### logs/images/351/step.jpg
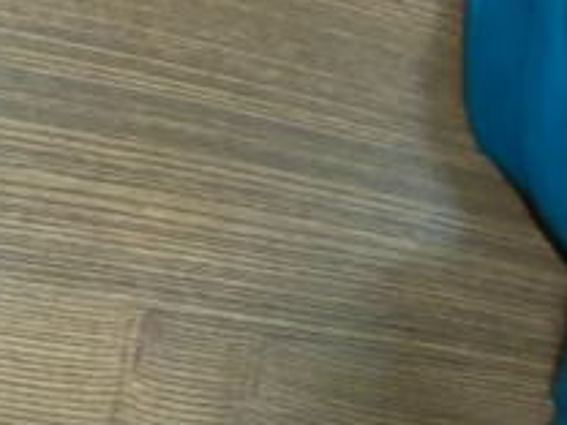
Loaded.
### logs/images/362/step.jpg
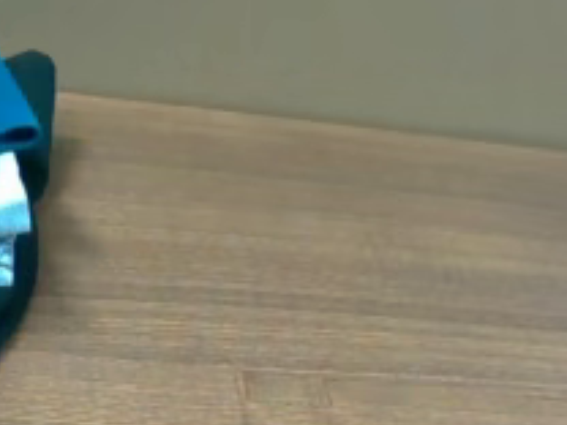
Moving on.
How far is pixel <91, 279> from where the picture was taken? 42.2 centimeters
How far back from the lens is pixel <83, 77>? 60.3 centimeters
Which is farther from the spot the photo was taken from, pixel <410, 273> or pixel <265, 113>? pixel <265, 113>
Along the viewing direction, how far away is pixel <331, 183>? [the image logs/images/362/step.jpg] 56.6 centimeters
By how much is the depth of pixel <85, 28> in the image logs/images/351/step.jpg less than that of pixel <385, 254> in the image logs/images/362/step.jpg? 25.7 centimeters
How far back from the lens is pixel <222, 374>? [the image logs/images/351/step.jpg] 25.4 centimeters
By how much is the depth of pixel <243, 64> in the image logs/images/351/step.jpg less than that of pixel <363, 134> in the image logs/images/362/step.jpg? 37.7 centimeters
